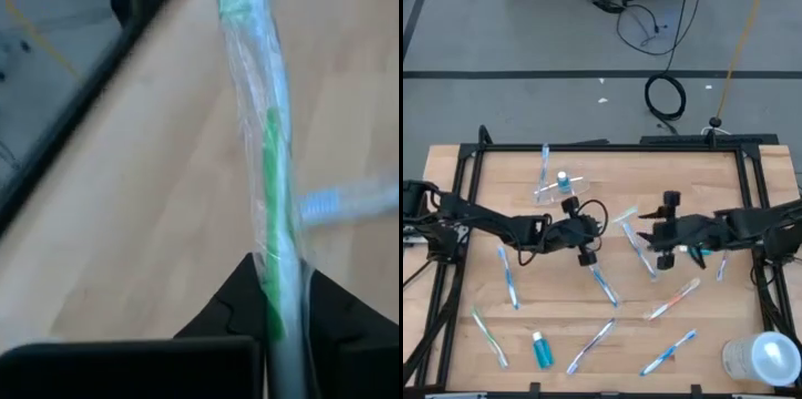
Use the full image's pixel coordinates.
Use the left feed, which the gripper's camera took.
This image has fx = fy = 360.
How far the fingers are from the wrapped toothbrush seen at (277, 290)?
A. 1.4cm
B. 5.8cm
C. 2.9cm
C. 2.9cm

